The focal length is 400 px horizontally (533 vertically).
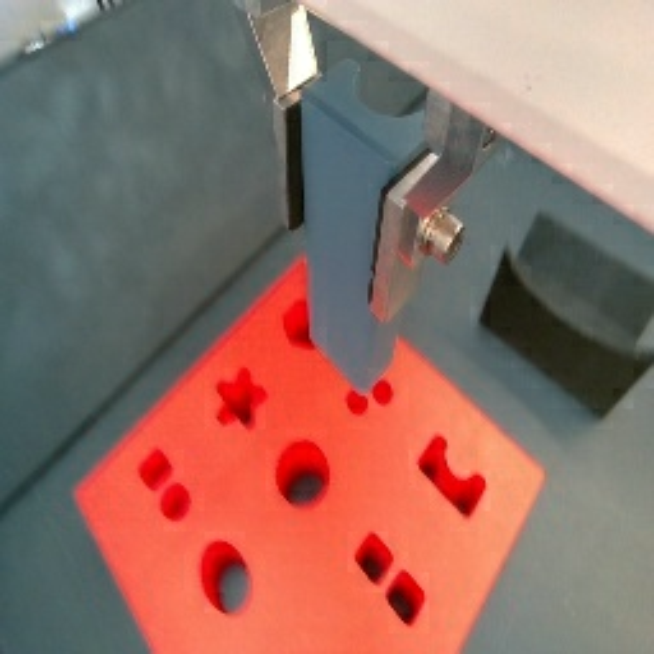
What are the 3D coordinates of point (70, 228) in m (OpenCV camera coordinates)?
(-0.213, -0.065, 0.339)

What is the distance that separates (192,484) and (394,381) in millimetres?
156

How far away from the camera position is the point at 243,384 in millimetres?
319

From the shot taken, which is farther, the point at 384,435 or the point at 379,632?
the point at 384,435

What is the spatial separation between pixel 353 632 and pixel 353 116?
21.4 cm

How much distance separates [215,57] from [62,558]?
362mm

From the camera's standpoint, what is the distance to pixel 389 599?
0.865ft

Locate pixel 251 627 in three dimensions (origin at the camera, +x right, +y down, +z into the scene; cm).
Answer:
(-4.0, 13.3, 23.6)

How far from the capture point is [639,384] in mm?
351

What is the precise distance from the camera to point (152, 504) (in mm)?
271

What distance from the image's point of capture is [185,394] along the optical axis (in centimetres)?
30.7

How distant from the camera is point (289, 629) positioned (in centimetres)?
23.5

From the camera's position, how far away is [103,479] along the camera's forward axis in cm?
28.0

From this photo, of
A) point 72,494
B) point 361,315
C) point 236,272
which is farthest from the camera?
point 236,272

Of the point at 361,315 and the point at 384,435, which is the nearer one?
the point at 361,315

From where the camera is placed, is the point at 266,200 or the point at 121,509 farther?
the point at 266,200

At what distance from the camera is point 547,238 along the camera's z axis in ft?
1.299

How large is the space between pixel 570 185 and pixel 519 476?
325 millimetres

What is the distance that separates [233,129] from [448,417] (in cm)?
29.8

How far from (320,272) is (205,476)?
0.168m

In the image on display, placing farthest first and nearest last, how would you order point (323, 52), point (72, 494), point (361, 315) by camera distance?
1. point (323, 52)
2. point (72, 494)
3. point (361, 315)

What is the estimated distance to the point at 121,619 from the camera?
0.286 meters

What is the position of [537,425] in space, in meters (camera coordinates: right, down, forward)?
(0.186, 0.061, 0.338)
